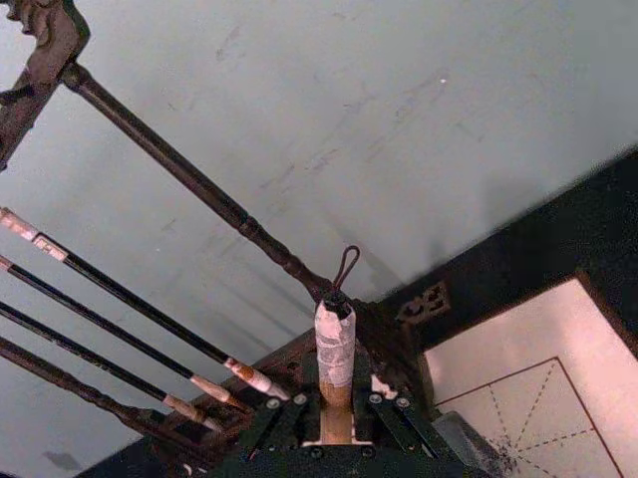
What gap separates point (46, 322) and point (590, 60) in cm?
64.1

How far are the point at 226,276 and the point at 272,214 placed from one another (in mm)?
102

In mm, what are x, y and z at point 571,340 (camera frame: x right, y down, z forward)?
(174, 69, 266)

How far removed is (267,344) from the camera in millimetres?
507

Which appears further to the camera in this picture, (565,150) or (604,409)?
(565,150)

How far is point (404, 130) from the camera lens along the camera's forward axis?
33.4 centimetres

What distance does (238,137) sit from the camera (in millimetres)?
342

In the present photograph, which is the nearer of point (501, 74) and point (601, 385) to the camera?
point (601, 385)

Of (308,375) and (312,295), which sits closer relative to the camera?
(308,375)

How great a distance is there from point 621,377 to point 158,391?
339 millimetres

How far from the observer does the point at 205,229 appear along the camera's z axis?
40.4 cm

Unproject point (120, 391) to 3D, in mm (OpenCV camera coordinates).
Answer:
(-298, 231, 590)

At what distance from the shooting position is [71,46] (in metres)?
0.190

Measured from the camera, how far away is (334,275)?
0.434 meters

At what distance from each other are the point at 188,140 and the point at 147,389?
218mm

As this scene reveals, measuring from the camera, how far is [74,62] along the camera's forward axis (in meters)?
0.200

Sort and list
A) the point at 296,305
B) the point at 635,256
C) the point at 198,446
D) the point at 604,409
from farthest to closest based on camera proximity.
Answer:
the point at 296,305 → the point at 198,446 → the point at 635,256 → the point at 604,409

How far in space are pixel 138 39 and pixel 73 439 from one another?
2.300 feet

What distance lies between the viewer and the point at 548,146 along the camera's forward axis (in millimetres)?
338

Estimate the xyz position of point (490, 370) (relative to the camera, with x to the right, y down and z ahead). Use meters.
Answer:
(0.132, 0.100, 0.295)

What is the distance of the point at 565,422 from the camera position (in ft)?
0.784

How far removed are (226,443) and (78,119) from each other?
353mm

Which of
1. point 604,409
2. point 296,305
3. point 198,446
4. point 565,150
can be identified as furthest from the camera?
point 296,305
